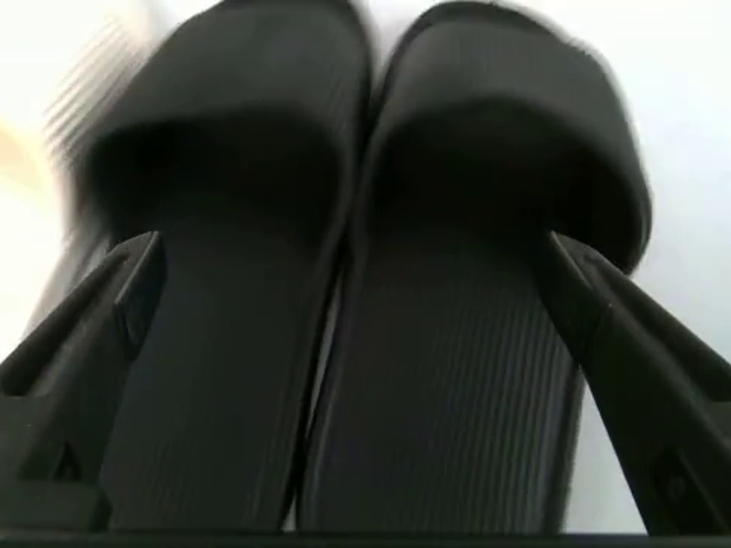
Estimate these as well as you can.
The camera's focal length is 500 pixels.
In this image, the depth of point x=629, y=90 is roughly 11.1 inches.
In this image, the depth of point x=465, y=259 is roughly 9.0 inches.
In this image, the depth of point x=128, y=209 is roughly 9.4 inches.
